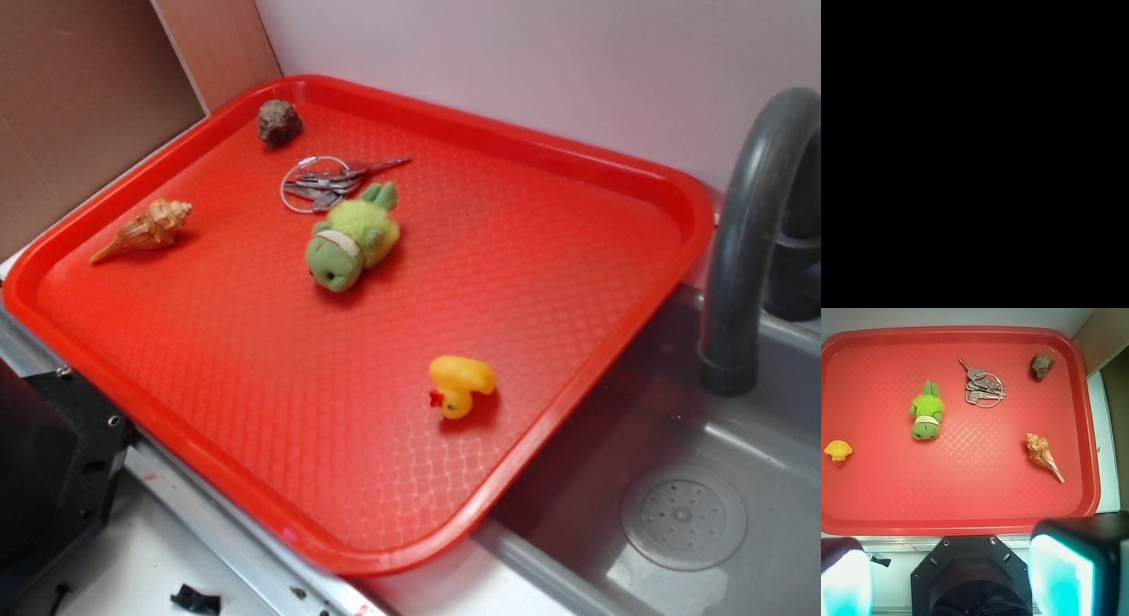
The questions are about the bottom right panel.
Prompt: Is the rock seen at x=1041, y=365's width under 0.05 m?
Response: yes

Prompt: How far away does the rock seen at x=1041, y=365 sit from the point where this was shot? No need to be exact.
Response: The rock seen at x=1041, y=365 sits about 30 cm away.

